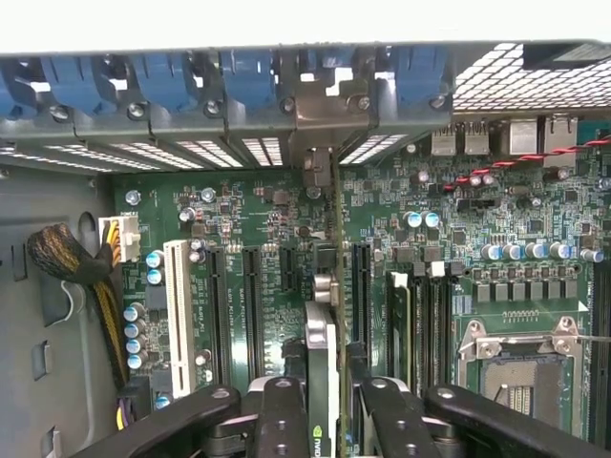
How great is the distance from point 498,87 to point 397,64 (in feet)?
0.236

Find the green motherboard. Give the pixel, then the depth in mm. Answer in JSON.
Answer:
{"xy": [239, 218], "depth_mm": 210}

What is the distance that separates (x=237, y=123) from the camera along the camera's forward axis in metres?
0.101

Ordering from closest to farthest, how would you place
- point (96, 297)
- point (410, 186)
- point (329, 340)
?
point (329, 340) → point (96, 297) → point (410, 186)

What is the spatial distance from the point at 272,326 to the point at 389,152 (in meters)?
0.117

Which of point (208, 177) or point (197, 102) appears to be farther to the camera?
point (208, 177)

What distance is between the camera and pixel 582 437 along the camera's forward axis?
226 millimetres

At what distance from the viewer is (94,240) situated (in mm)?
195

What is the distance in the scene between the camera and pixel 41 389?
0.153 metres

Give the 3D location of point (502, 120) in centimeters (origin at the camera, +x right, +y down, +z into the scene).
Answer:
(9.9, -5.6, 18.6)

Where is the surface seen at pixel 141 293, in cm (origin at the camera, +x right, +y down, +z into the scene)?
(-9.1, 3.4, 21.0)

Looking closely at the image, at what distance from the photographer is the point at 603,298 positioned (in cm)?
21.9

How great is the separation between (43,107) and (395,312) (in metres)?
0.178

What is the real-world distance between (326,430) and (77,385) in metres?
0.122

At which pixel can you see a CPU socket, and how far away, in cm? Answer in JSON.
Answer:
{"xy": [526, 367], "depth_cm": 22.0}

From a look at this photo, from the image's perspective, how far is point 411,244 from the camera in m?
0.214

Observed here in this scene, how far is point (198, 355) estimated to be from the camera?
21.0 cm

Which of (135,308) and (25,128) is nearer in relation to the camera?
(25,128)

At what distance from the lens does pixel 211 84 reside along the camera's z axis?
0.098 meters

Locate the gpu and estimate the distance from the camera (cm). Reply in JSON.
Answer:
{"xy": [323, 357], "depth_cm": 13.8}
